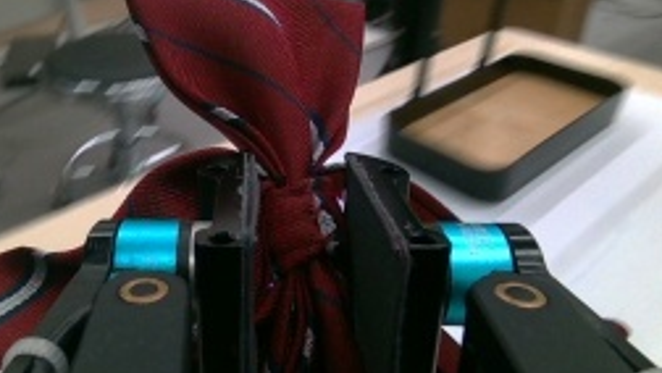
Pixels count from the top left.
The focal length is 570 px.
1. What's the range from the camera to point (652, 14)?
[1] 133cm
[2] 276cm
[2] 276cm
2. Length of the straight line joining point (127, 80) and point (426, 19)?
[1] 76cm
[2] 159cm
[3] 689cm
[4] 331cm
[1] 76cm
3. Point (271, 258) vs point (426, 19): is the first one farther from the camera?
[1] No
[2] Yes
[1] No
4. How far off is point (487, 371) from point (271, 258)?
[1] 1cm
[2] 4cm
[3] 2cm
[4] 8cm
[2] 4cm
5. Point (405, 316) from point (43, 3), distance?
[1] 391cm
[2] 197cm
[2] 197cm
